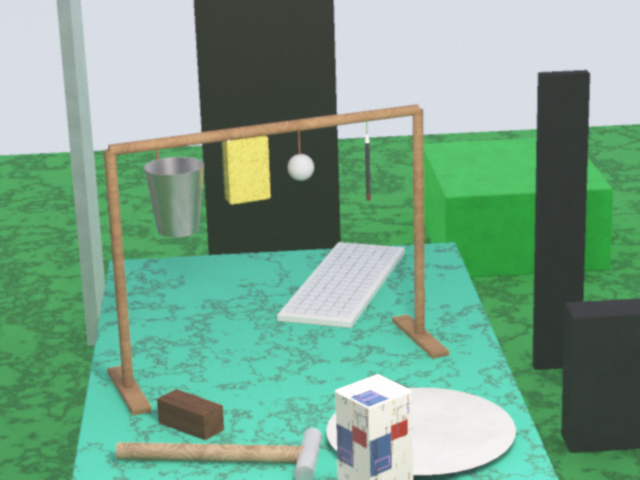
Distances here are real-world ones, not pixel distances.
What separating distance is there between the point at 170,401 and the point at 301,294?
490mm

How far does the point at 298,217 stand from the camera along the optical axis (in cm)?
420.0

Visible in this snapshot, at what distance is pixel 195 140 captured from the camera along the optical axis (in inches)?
88.30

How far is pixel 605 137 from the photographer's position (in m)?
6.622

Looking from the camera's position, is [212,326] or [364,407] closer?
[364,407]

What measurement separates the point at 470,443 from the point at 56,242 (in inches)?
143.49

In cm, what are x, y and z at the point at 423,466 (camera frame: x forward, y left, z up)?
(207.4, -14.0, -30.6)

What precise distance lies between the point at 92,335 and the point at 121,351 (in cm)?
241.1

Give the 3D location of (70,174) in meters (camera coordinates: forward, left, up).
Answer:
(6.360, 1.034, 0.271)

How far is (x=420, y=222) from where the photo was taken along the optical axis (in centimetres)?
242.0

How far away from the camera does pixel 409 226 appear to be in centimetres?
563.1

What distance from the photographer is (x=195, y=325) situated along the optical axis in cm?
258.1

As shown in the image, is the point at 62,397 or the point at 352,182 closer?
the point at 62,397

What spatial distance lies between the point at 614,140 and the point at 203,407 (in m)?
4.653

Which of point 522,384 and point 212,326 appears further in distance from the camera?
point 522,384

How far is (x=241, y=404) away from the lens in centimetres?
229.4

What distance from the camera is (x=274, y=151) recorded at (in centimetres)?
413.1
